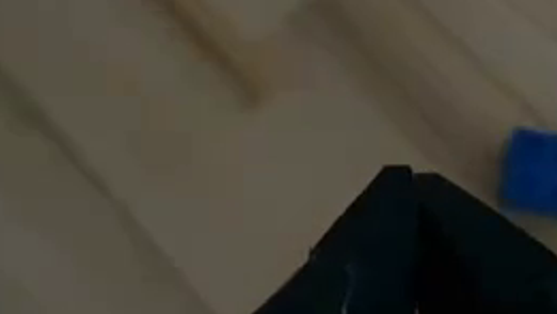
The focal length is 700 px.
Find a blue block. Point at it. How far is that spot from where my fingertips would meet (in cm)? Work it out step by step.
Where the fingertips would meet: at (418, 192), depth: about 10.9 cm
Blue block: at (543, 171), depth: about 29.2 cm
Forward = object depth - fingertip depth = 29.2 - 10.9 = 18.3 cm
Right of the fingertips: about 7.0 cm
Down from the fingertips: about 2.2 cm
Distance = sqrt(forward^2 + right^2 + down^2) = sqrt(18.3^2 + 7.0^2 + 2.2^2) = 19.7 cm
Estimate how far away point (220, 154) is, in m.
0.318
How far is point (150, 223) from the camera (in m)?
0.307
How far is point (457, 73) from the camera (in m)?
0.330
